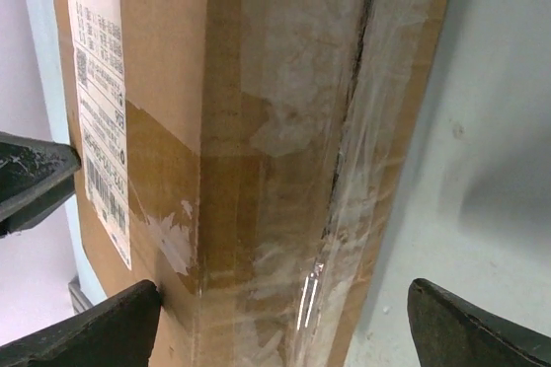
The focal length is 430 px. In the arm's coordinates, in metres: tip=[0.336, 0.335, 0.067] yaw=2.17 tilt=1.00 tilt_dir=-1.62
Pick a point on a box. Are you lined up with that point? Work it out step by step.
Box: pixel (244, 101)
Going straight down, the gripper lands at: (281, 288)
Offset right in the image: about 0.019 m (measured parallel to the ground, though from here the point appears left of the landing spot)
Offset up in the image: about 0.065 m
Image right, in the arm's axes = (cos(yaw), sin(yaw)) = (cos(2.17), sin(2.17)) = (-0.564, 0.826)
Image up, in the arm's axes = (-sin(yaw), cos(yaw)) = (-0.826, -0.564)
Move = offset right * image right + offset up * image up = 0.019 * (-0.564, 0.826) + 0.065 * (-0.826, -0.564) = (-0.064, -0.021) m
New position = tip + move = (0.336, 0.335) + (-0.064, -0.021) = (0.272, 0.314) m
Length of the move = sqrt((-0.064)^2 + (-0.021)^2) = 0.067 m
Lined up (within 0.02 m)? 0.067 >= 0.02, so no
